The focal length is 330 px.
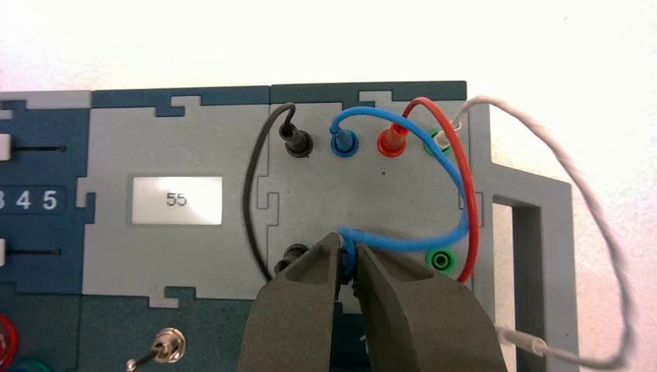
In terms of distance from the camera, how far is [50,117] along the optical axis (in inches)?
7.08

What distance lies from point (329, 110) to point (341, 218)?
55 millimetres

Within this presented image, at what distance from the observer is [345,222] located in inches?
6.45

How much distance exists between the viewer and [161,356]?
163 mm

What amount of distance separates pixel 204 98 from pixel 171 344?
0.417 feet

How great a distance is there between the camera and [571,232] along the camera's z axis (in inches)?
6.07

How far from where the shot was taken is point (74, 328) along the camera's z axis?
0.562 feet

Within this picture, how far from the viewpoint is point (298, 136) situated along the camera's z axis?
14.9cm

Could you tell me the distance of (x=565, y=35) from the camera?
0.807 ft

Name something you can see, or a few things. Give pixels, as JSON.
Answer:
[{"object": "white wire", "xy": [595, 207]}, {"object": "red wire", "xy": [462, 171]}, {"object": "blue wire", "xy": [419, 245]}]

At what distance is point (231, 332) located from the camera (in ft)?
0.541

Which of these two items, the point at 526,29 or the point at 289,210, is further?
the point at 526,29

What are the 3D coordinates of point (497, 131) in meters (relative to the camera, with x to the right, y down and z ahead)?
(0.127, -0.040, 0.245)

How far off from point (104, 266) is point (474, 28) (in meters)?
0.293

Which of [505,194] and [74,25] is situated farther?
[74,25]

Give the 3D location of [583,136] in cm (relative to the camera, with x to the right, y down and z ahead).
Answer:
(18.9, -3.5, 24.0)

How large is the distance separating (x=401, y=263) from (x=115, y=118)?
16.8cm

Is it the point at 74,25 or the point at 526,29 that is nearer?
the point at 526,29
